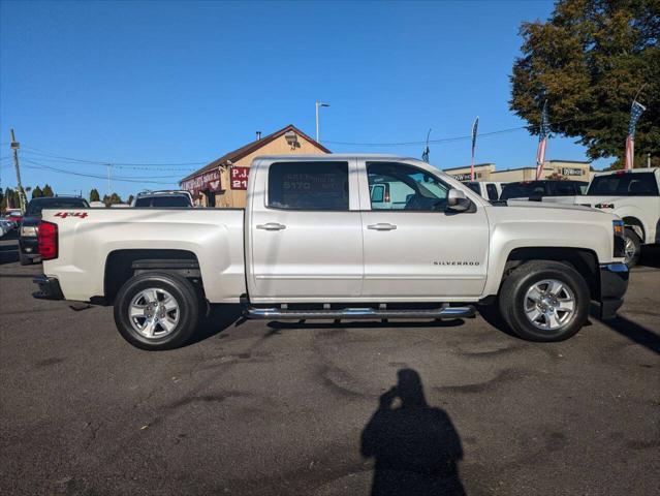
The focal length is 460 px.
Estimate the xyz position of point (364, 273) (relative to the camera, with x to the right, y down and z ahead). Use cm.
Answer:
(36, 26, 475)

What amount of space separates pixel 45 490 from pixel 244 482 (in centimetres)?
111

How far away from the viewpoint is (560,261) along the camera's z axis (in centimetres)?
515

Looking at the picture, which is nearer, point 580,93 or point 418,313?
point 418,313

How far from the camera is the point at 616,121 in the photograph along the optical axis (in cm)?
1633

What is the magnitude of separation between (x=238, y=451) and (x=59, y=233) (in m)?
3.18

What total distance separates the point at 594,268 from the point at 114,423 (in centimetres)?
492

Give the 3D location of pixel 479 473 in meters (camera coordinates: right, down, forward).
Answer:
(0.88, 1.32, 2.67)

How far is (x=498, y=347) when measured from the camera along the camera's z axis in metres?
4.86

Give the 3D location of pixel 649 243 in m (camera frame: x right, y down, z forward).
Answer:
(6.79, -0.10, 9.71)

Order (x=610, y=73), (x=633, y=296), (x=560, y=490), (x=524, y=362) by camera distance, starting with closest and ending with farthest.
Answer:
(x=560, y=490) → (x=524, y=362) → (x=633, y=296) → (x=610, y=73)

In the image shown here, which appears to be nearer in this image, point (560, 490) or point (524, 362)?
point (560, 490)

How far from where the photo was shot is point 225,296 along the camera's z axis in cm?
483

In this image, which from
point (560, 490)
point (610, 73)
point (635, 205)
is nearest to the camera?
point (560, 490)

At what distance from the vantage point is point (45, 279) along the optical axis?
15.7ft

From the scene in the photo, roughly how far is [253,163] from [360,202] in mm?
1266

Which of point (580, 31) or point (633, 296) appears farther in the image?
point (580, 31)

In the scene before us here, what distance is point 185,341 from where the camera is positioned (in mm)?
4930

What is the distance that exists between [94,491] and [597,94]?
19.5 metres

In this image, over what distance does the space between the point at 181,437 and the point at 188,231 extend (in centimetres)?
219

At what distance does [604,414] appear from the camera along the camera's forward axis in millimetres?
3359

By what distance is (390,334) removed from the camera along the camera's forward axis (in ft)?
17.6

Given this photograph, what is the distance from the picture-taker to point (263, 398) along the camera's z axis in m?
3.73
